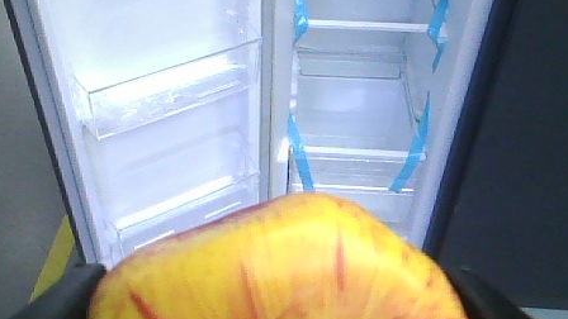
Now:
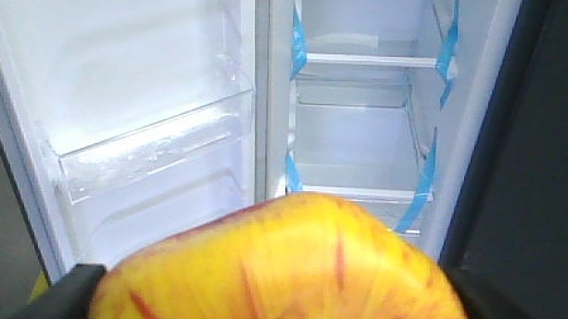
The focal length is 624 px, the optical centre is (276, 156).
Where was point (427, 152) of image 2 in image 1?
[420, 115]
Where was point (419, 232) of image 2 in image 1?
[413, 190]
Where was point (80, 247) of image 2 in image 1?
[102, 186]
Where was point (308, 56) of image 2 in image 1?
[309, 22]
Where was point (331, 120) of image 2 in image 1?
[331, 90]
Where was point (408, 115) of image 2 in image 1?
[404, 85]
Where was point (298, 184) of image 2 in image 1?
[300, 145]
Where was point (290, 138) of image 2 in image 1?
[293, 103]
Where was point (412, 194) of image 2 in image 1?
[406, 153]
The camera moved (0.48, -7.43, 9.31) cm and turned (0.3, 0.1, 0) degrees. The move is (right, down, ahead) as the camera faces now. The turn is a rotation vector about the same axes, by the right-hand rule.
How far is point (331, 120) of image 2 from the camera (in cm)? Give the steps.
Same point in image 1: (331, 90)
Lens distortion: small
Corrected for the turn = (331, 90) rotated by (-0.3, -0.1, 0) degrees = (330, 93)
Parallax in y = 93 - 120 = -27 px
Pixels from centre = 93 - 156 = -63 px
Depth = (focal length × move down - pixels from centre × move ahead) / parallax = (624 × (-7.43) - (-63) × 9.31) / (-27) = (-4636.32 - (-586.53)) / (-27) = -4049.79 / (-27) = 150.0 cm
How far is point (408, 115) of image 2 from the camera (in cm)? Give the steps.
Same point in image 1: (404, 85)
Lens distortion: small
Corrected for the turn = (404, 85) rotated by (-0.3, -0.1, 0) degrees = (403, 88)
Parallax in y = 88 - 115 = -27 px
Pixels from centre = 88 - 156 = -68 px
Depth = (focal length × move down - pixels from centre × move ahead) / parallax = (624 × (-7.43) - (-68) × 9.31) / (-27) = (-4636.32 - (-633.08)) / (-27) = -4003.24 / (-27) = 148.3 cm
